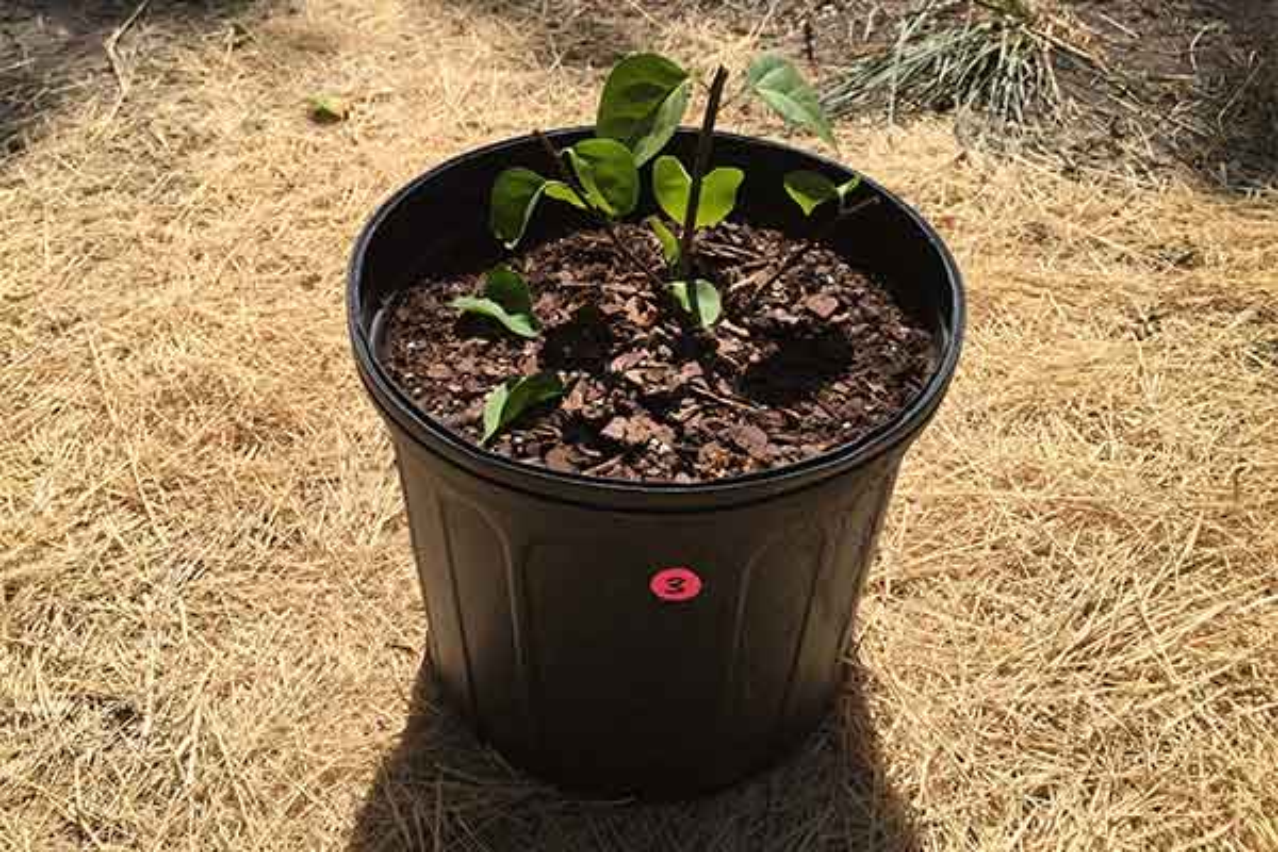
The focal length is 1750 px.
Distance, the small green seedling at (616, 194) to the pot rim at (646, 488), in millimetres? Tell me briefly.
=> It comes to 142 mm.
Please compute the straight-line distance between the black plastic pot at (642, 565) and the plant stem at (697, 177). Use millimetres. Tell me briefly.
=> It comes to 166 mm.
Give the depth of the small green seedling at (616, 194) relative to the camera. Use millimetres. Tell me briefly.
=> It's roughly 728 mm from the lens.
Tell me how far into the scene the point at (448, 194) sits, measured from the camera. Use millimetres. Tell me briefly.
=> Roughly 790 mm.
Estimate depth: the pot rim. Use millimetres. Tell me briefly.
=> Maybe 651 mm.
depth from camera for the plant stem at (697, 177)
Use millimetres. Tell me briefly.
=> Roughly 735 mm from the viewpoint.
Please tell me the depth of the black plastic pot at (642, 565) as seen from the camera. Use millimetres. Tell me briefly.
=> Around 696 mm.
